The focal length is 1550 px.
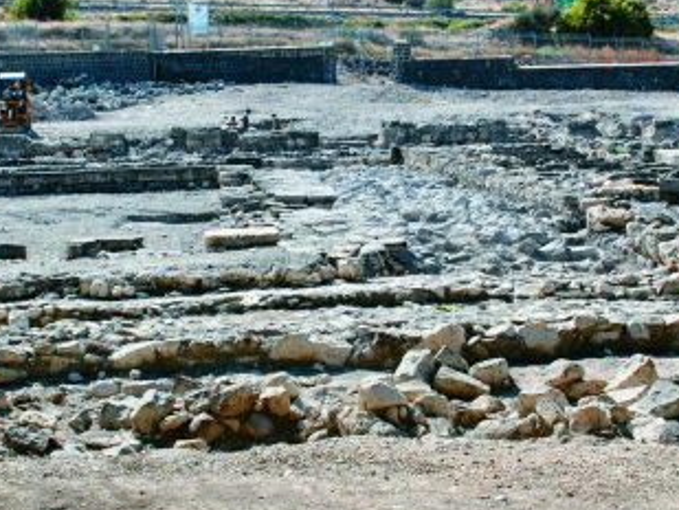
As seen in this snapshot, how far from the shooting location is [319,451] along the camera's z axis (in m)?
7.48

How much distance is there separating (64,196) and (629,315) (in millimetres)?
14794

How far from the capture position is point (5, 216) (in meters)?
20.3

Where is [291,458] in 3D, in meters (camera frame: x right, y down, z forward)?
(-0.23, 0.96, 7.41)

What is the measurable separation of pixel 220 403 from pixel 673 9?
63087 mm

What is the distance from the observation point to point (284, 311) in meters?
11.1

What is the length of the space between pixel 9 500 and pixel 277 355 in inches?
117

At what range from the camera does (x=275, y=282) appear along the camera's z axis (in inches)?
490

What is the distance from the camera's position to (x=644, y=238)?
14.2 metres

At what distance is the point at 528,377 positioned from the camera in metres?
9.13

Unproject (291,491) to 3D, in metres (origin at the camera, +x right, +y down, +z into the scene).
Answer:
(-0.21, 1.03, 6.83)

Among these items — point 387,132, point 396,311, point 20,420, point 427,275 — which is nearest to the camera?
point 20,420

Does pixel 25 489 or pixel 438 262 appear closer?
pixel 25 489

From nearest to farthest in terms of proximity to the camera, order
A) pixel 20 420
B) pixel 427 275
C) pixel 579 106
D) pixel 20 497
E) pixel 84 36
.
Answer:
pixel 20 497 < pixel 20 420 < pixel 427 275 < pixel 579 106 < pixel 84 36

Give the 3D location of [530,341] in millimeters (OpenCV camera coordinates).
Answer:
(1179, 533, 9568)

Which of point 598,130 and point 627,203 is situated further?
point 598,130

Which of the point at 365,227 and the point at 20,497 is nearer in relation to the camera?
the point at 20,497

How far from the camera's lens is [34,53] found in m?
42.6

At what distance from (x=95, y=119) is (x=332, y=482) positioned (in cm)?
3133

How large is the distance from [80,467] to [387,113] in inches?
1198

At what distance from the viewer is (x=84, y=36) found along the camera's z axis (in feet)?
158

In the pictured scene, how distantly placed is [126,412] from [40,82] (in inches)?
1362

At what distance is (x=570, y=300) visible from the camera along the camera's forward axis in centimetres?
1113
